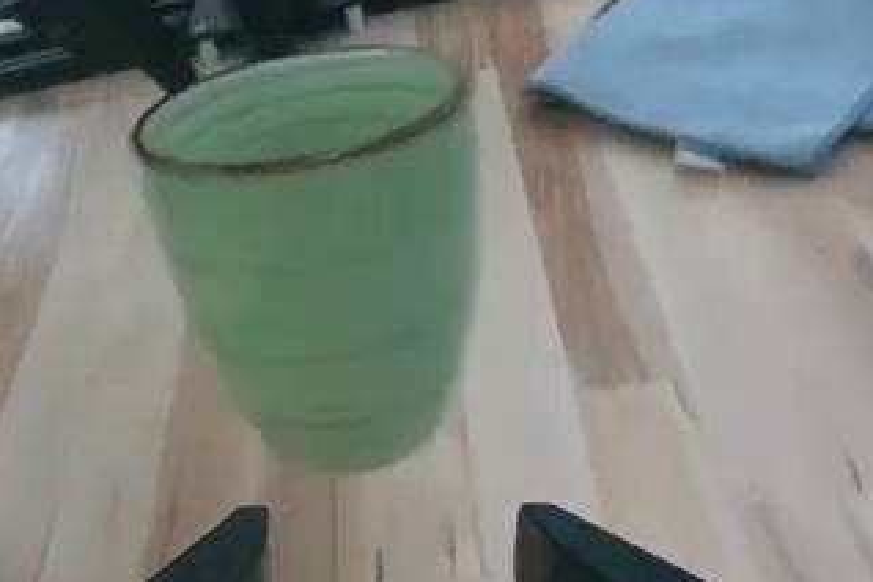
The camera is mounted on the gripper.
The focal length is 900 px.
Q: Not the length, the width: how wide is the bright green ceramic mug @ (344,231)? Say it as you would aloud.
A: Nine centimetres.
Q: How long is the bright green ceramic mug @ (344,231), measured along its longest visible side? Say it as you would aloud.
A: Thirteen centimetres.
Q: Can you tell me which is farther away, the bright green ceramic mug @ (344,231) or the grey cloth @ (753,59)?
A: The grey cloth.
